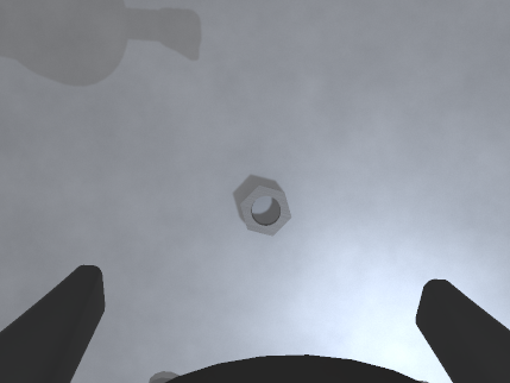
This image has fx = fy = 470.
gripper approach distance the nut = 0.198 meters
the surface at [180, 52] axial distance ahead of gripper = 0.262 meters
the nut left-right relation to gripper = right
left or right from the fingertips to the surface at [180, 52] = left
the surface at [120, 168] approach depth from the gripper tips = 0.236 meters
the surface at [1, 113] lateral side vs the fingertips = left
